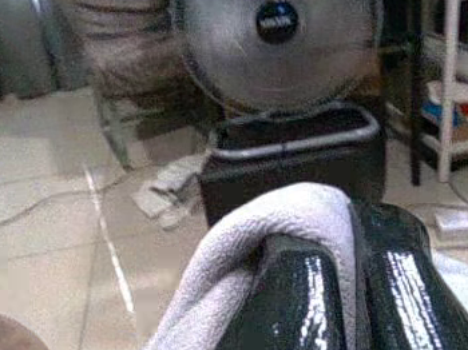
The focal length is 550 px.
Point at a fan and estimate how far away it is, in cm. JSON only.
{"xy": [276, 8], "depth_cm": 112.8}
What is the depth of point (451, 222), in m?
1.405
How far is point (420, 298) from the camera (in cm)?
6.8
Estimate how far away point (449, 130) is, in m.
1.568
